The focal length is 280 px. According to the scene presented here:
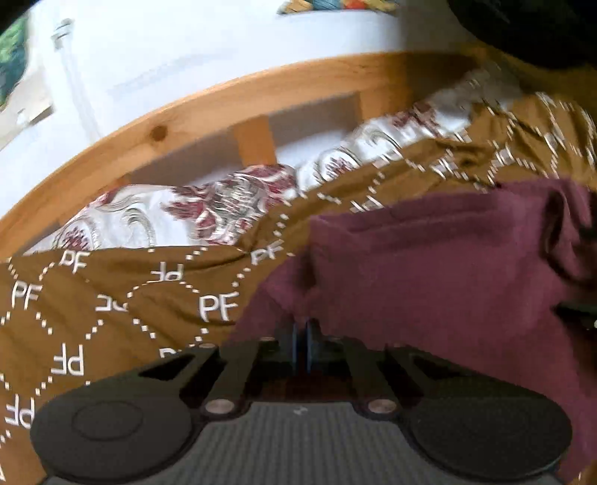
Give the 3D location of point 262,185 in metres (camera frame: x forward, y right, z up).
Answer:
(0.328, -0.049, 0.088)

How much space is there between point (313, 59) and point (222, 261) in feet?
1.12

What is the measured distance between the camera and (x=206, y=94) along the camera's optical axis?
0.28m

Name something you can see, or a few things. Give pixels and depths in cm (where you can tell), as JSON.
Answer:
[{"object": "maroon garment", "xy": [429, 269]}, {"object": "curved wooden bed rail", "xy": [187, 123], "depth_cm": 28.5}]

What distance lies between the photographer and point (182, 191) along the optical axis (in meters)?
0.31

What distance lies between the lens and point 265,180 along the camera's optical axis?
1.088ft

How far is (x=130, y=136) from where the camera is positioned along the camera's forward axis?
262mm

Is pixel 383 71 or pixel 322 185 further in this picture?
pixel 383 71

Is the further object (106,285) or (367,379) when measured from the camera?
(106,285)

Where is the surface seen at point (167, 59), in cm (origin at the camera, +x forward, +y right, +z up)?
(27.4, -18.5, 27.3)

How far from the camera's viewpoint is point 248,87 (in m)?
0.29

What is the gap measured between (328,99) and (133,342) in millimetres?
384

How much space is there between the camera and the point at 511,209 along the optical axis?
186mm

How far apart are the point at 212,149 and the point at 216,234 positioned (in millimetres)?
122

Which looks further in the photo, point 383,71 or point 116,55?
point 383,71

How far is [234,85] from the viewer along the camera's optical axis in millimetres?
282

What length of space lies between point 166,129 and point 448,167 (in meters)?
0.32

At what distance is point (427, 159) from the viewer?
25.8 cm
